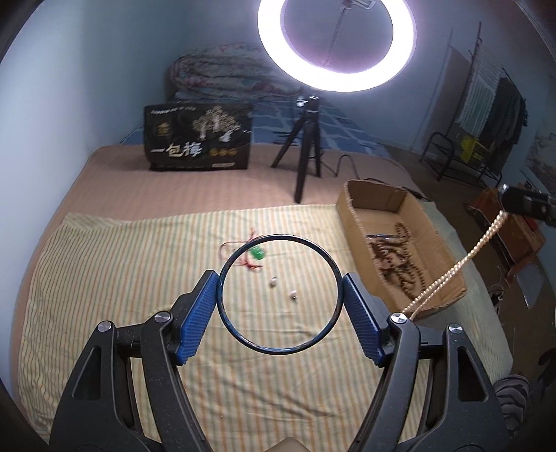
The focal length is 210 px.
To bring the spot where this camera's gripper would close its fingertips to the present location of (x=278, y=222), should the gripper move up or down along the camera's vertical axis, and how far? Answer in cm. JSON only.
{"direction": "up", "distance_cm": 2.9}

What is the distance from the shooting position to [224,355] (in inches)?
7.87

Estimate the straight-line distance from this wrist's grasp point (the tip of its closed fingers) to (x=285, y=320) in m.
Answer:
0.143

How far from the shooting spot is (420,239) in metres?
0.353

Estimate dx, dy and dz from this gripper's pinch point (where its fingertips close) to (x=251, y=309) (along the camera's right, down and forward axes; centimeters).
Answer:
(-3.3, 7.6, 11.5)

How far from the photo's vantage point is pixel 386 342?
64mm

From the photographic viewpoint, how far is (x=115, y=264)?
0.242 metres

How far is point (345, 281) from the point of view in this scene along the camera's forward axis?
0.359 feet

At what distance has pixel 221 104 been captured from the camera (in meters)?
0.364

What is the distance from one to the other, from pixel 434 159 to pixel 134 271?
268.3cm

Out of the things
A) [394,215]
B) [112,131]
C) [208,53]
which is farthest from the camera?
[208,53]

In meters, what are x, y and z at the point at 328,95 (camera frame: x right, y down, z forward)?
(0.401, -0.986, 1.474)

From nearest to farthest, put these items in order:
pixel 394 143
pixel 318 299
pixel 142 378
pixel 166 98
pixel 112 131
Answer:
pixel 142 378 → pixel 318 299 → pixel 112 131 → pixel 166 98 → pixel 394 143

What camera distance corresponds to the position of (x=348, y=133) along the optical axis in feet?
2.743

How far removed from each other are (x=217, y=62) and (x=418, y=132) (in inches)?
77.61

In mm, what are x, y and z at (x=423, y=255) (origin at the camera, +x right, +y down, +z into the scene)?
(280, 69, 341)

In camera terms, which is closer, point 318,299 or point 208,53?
point 318,299

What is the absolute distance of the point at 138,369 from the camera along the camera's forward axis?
0.159 m

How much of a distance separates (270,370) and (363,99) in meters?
1.909

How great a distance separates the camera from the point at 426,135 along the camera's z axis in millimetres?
1738

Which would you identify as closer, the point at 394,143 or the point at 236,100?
the point at 236,100

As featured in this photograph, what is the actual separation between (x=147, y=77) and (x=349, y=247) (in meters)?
0.962

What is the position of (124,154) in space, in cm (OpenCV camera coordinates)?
(-40.8, -17.3, 44.0)

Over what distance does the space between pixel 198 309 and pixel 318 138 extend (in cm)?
40.9

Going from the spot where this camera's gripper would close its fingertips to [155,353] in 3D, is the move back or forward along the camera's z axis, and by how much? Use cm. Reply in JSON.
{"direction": "back", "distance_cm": 7.9}

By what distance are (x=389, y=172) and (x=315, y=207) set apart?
35.5 centimetres

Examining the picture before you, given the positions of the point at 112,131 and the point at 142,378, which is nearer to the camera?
the point at 142,378
